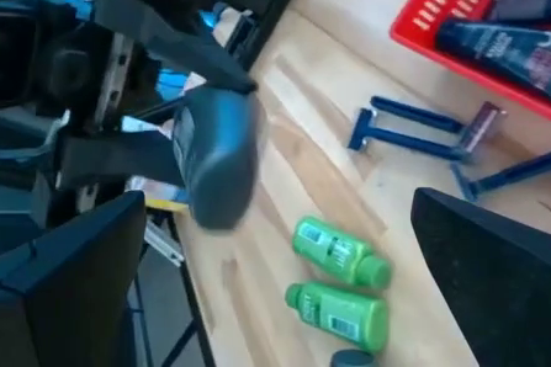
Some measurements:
<question>Let's figure out how wide the green bottle seen at (x=346, y=313) is. I need it in cm. Tell me briefly.</question>
<answer>That'd be about 3.3 centimetres.</answer>
<question>What's the depth of the green bottle seen at (x=346, y=313) in this frame, in cm? Tell me briefly.</question>
<answer>Estimated at 30.9 centimetres.</answer>
